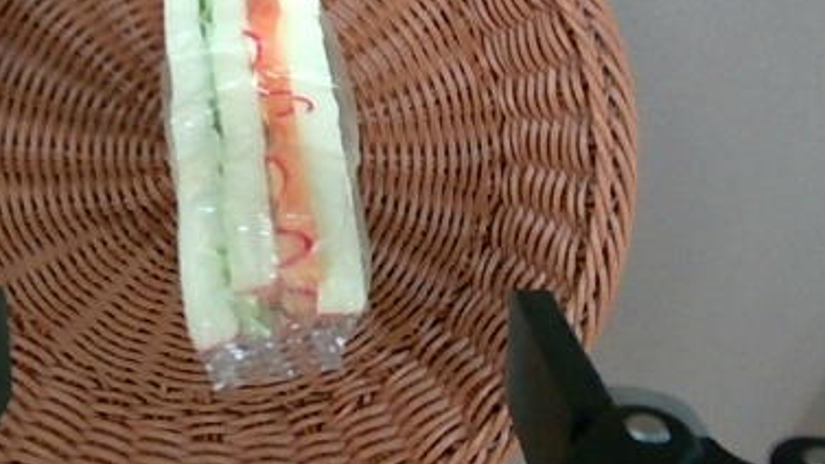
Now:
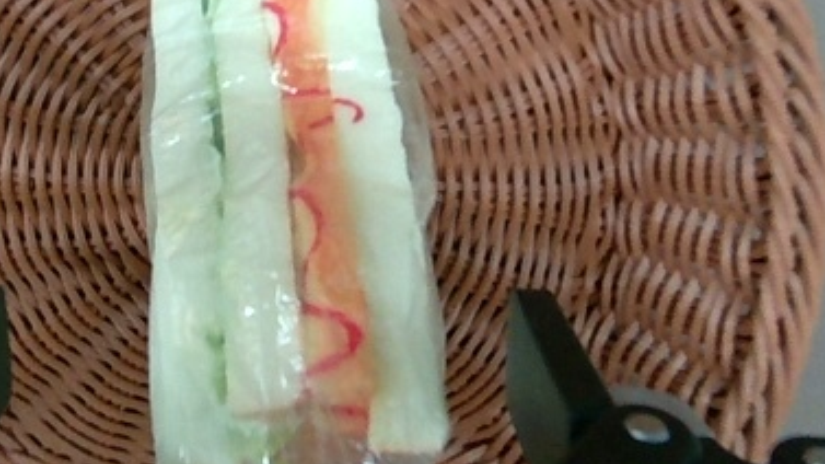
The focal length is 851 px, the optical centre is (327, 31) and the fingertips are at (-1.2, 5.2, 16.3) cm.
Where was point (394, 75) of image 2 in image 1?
[334, 81]
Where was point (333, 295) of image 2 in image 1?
[294, 221]
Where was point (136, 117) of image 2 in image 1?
[148, 109]
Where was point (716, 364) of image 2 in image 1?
[564, 279]
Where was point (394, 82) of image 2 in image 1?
[334, 85]
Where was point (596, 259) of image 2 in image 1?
[487, 210]
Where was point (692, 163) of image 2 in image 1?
[549, 137]
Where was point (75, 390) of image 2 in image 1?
[99, 317]
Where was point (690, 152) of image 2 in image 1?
[548, 129]
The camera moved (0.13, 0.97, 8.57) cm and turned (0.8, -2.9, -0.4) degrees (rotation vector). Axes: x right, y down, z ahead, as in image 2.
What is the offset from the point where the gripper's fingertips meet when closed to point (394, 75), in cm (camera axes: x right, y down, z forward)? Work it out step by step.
In image 1: (334, 81)
Lens distortion: small
With the camera's turn undone = (334, 81) rotated by (-0.8, 2.9, 0.4) degrees = (377, 93)
Shift in y = 93 - 75 = 18 px
Pixels from centre = 93 - 31 = 62 px
Depth = (focal length × move down - pixels from centre × move ahead) / shift = (851 × 0.97 - 62 × 8.57) / 18 = (825.47 - 531.34) / 18 = 294.13 / 18 = 16.3 cm
Right of the camera = (x - centre x) × depth / focal length = (394 - 327) × 16.3 / 851 = 1.3 cm
Down from the camera = (y - centre y) × depth / focal length = (75 - 31) × 16.3 / 851 = 0.8 cm
From the fingertips = (right, down, depth) - fingertips = (1.3, 0.8, 16.3) - (-1.2, 5.2, 16.3) = (2.5, -4.4, 0.0) cm
Between the fingers? no
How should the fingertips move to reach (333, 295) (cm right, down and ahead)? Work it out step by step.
In image 1: (294, 221)
Lens distortion: small
With the camera's turn undone = (294, 221) rotated by (-0.8, 2.9, 0.4) degrees = (336, 233)
Shift in y = 233 - 295 = -62 px
Pixels from centre = 233 - 31 = 202 px
Depth = (focal length × move down - pixels from centre × move ahead) / shift = (851 × 0.97 - 202 × 8.57) / (-62) = (825.47 - 1731.14) / (-62) = -905.67 / (-62) = 14.6 cm
Right of the camera = (x - centre x) × depth / focal length = (333 - 327) × 14.6 / 851 = 0.1 cm
Down from the camera = (y - centre y) × depth / focal length = (295 - 31) × 14.6 / 851 = 4.5 cm
From the fingertips = (right, down, depth) - fingertips = (0.1, 4.5, 14.6) - (-1.2, 5.2, 16.3) = (1.3, -0.7, -1.7) cm
Between the fingers? yes
